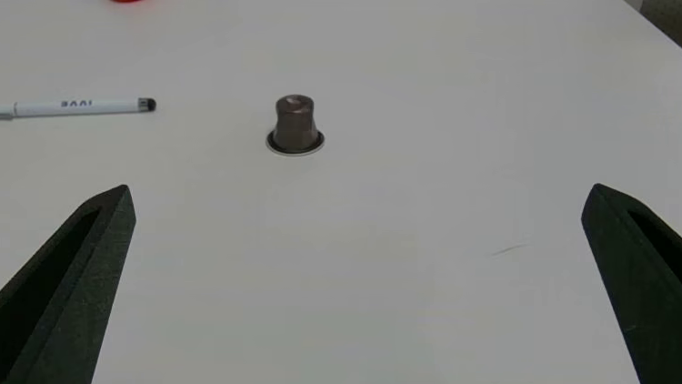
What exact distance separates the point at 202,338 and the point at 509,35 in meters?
0.39

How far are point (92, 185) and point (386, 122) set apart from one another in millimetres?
189

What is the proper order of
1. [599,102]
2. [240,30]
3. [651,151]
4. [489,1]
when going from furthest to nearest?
[489,1] > [240,30] > [599,102] > [651,151]

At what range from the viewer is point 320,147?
0.37 meters

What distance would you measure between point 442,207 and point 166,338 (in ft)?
0.53

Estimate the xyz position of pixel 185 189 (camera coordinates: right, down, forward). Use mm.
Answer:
(-89, -1, 331)

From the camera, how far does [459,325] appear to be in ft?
0.85

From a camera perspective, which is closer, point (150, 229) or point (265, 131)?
point (150, 229)

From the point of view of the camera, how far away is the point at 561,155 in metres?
0.37

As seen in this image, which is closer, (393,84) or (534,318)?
(534,318)

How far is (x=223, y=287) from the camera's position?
273mm

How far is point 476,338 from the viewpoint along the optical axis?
0.836 feet

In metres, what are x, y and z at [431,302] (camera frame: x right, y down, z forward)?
(0.041, 0.051, 0.270)

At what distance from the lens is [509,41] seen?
1.683ft

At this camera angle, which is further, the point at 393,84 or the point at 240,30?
the point at 240,30

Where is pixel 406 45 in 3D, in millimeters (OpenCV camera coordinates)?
(53, -121, 501)

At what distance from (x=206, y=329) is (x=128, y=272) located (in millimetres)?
55

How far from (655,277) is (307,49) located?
42.4 cm

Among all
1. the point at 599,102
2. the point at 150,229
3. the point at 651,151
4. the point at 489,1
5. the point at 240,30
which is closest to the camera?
the point at 150,229

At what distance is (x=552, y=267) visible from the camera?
0.29 meters

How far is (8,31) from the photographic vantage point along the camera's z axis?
51.4 centimetres

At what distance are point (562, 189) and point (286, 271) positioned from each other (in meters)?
0.17

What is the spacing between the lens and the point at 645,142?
388 millimetres
